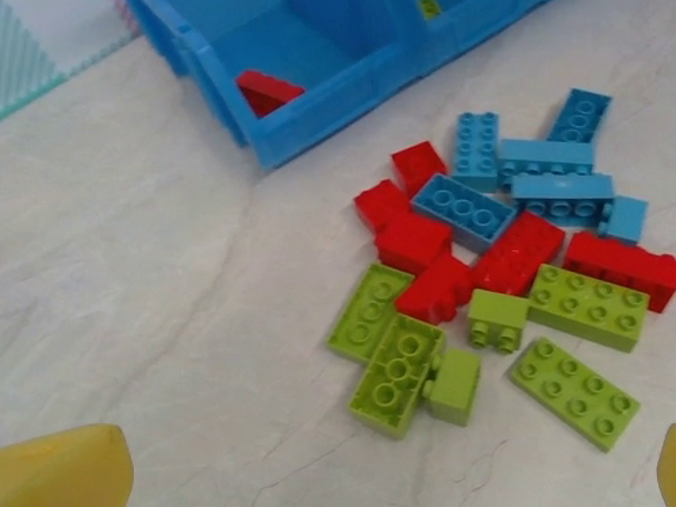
[request] If you start at the long lime green brick located at (591,404) and move toward the square lime green lego located at (360,327) in the picture, do you go down or up?
[reply] up
[request] In the wrist camera image, does the square lime green lego located at (360,327) need to be moved right or left to be at the red lego located at (615,262)?
[reply] right
[request] hey, in this photo is the square lime green lego located at (360,327) on the left or right side of the long lime green brick located at (591,404)?
[reply] left
[request] Image question: is the long lime green brick located at (591,404) up or down from the red lego located at (615,262)?
[reply] down
[request] Is the square lime green lego located at (360,327) too big across to fit between gripper fingers set to 5.3 centimetres? Yes or no?
[reply] no
[request] Compared with 7 centimetres, is the long lime green brick located at (591,404) narrower? Yes or no?
[reply] yes
